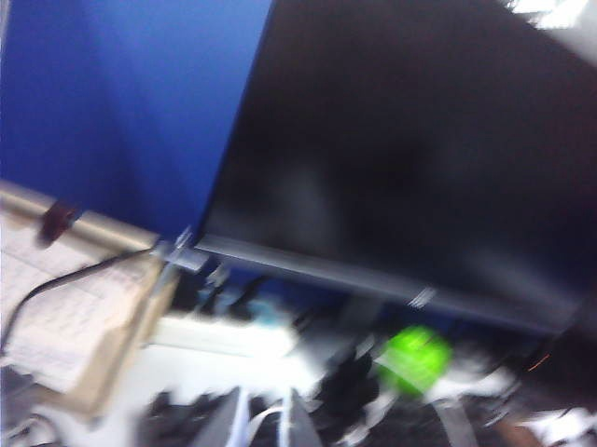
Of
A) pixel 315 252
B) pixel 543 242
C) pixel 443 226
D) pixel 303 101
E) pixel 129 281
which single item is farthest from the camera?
pixel 543 242

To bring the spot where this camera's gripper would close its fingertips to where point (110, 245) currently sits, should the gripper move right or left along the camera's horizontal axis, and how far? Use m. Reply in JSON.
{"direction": "left", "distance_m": 0.164}

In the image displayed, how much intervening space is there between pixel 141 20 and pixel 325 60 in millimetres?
221

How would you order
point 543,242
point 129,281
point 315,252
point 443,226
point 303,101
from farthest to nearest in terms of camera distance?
point 543,242
point 443,226
point 315,252
point 303,101
point 129,281

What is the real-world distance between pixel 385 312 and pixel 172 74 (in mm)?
526

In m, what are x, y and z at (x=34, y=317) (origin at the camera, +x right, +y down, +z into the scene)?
(-0.229, 0.078, 0.358)

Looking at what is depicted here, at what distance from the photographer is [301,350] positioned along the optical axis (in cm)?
60.2

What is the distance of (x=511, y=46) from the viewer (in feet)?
1.51

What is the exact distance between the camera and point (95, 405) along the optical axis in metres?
0.37

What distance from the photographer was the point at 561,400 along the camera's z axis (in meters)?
0.75

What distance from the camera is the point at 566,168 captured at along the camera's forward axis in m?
0.56

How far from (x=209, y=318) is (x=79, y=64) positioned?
1.074 feet

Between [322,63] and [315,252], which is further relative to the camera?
[315,252]

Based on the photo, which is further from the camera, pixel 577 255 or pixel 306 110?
pixel 577 255

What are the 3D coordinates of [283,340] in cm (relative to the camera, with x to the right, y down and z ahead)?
(-3.1, 15.2, 55.6)

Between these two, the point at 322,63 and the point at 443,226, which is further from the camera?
the point at 443,226

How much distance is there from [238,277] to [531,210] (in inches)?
16.24

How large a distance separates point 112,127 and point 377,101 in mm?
312

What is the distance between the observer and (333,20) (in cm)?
39.7

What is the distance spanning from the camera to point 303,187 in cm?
45.3

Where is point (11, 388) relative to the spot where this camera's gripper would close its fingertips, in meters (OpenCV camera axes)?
(-0.208, 0.083, 0.217)

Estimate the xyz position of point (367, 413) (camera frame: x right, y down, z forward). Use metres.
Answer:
(0.067, 0.205, 0.460)

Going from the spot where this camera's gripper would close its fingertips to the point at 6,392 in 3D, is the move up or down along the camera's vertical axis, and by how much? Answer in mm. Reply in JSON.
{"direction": "down", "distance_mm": 85}

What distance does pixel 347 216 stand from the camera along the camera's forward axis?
484 mm

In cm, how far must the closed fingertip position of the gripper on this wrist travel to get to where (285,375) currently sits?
46.9

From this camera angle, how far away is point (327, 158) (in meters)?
0.45
